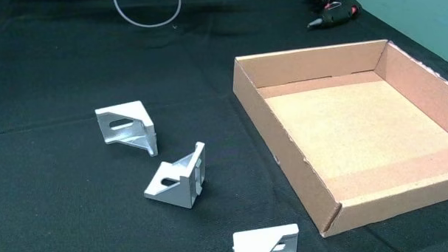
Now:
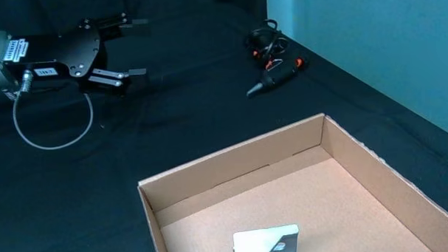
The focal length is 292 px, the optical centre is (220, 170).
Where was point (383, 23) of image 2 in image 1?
[415, 4]
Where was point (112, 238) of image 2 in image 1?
[201, 104]
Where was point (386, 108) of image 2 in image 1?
[427, 55]
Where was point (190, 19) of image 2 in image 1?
out of view
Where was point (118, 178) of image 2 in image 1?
[198, 66]
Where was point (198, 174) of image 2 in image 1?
[281, 65]
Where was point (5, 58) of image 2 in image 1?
out of view
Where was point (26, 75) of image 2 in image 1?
out of view
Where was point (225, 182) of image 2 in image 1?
[296, 82]
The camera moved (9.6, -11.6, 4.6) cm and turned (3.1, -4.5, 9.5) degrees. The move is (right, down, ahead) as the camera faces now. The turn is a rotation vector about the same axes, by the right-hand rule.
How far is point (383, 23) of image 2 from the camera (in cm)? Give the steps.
Same point in image 1: (415, 4)
Lens distortion: small
Without the rotation = (415, 4) rotated by (-3.1, 4.5, -9.5) degrees = (413, -16)
Disparity in y = -16 - 23 = -39 px
Pixels from centre = -16 - 170 = -186 px
Depth = (focal length * move down - pixels from centre * move ahead) / disparity = (292 * (-11.6) - (-186) * 4.6) / (-39) = (-3387.2 - (-855.6)) / (-39) = -2531.6 / (-39) = 64.9 cm
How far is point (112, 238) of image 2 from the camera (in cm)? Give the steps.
Same point in image 1: (201, 104)
Lens distortion: small
Without the rotation = (201, 104) rotated by (-3.1, 4.5, -9.5) degrees = (215, 123)
Disparity in y = 123 - 238 = -115 px
Pixels from centre = 123 - 170 = -47 px
Depth = (focal length * move down - pixels from centre * move ahead) / disparity = (292 * (-11.6) - (-47) * 4.6) / (-115) = (-3387.2 - (-216.2)) / (-115) = -3171 / (-115) = 27.6 cm
